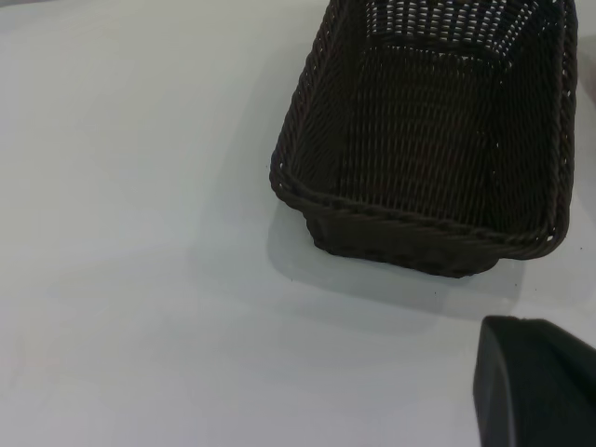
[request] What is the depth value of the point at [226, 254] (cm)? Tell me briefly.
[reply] Looks like 52 cm.
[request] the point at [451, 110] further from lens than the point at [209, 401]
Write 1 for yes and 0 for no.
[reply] 1
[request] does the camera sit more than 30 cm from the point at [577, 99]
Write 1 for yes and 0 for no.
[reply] 1
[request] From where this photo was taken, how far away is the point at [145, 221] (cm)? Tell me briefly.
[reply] Somewhere near 54 cm.
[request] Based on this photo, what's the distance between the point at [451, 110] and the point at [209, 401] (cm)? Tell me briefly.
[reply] My estimate is 37 cm.
